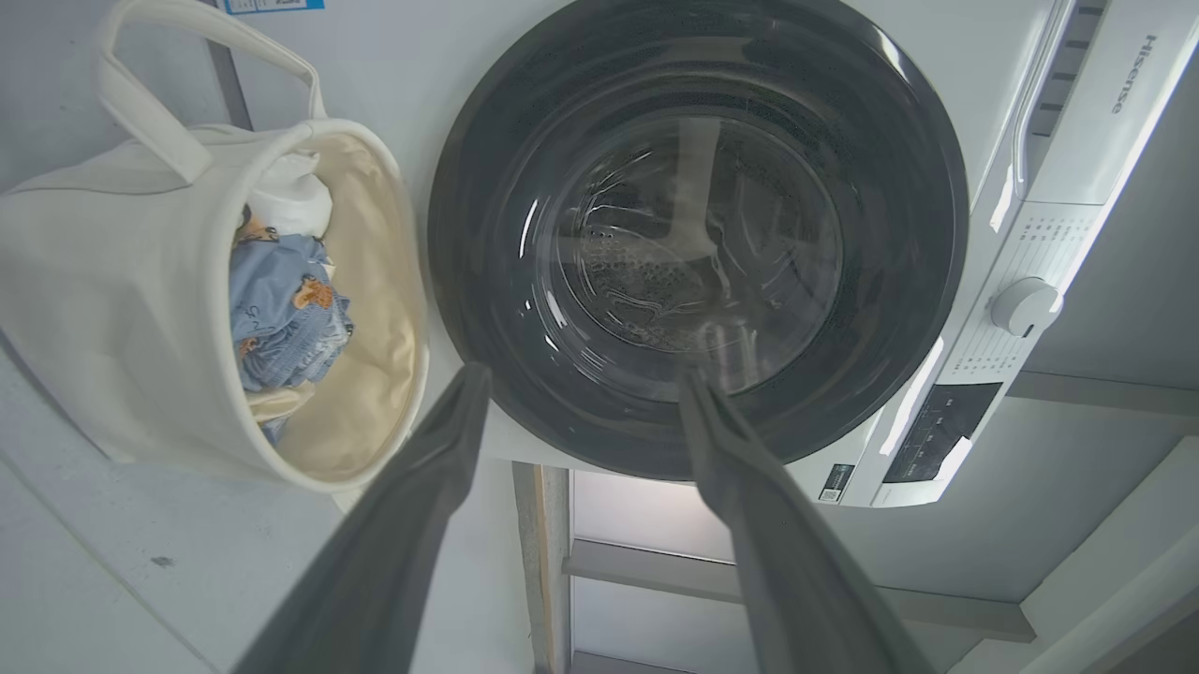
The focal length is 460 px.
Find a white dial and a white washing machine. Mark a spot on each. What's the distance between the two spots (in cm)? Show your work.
White dial: pixel (1026, 307), depth ≈ 41.4 cm
White washing machine: pixel (1030, 80), depth ≈ 32.6 cm
Difference in the image plane ≈ 18.4 cm
Depth difference = 41.4 - 32.6 = 8.8 cm
Distance = sqrt(difference in the image plane^2 + depth difference^2) = sqrt(18.4^2 + 8.8^2) = 20.4 cm
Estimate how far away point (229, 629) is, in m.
0.530
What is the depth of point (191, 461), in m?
0.362
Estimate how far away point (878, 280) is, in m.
0.424
